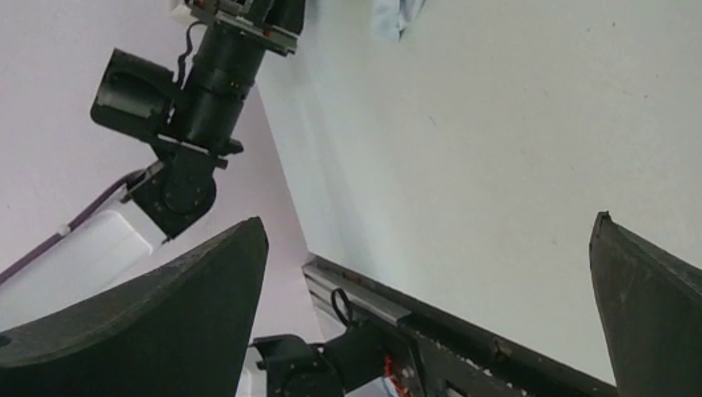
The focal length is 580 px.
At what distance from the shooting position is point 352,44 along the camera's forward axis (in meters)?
0.506

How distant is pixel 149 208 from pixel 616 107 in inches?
16.54

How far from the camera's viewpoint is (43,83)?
834mm

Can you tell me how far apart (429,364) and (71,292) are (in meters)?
0.331

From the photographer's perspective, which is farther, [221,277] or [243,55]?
[243,55]

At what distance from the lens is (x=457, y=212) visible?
42.7 cm

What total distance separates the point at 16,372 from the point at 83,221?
1.684ft

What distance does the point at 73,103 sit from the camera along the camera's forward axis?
0.848 m

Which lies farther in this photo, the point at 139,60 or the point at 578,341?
the point at 139,60

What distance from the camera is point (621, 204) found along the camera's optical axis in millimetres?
268

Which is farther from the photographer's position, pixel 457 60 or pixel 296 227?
pixel 296 227

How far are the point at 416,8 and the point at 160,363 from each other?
331 mm

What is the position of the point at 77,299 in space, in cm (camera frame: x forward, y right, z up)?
(52.8, -22.8, -8.4)

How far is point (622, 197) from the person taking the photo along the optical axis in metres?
0.267

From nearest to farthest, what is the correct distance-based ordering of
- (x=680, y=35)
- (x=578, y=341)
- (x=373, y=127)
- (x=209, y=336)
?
(x=209, y=336) < (x=680, y=35) < (x=578, y=341) < (x=373, y=127)

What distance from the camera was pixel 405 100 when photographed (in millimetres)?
447

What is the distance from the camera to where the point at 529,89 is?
0.304m

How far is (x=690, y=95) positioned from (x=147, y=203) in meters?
0.457

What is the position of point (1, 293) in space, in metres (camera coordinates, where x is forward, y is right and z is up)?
(0.515, -0.281, -0.076)

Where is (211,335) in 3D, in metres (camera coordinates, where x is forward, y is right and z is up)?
(0.117, -0.026, -0.026)

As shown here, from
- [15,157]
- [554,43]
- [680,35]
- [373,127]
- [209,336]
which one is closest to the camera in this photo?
[209,336]

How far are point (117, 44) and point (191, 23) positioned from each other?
320 millimetres

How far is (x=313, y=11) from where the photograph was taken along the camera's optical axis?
56.1 centimetres
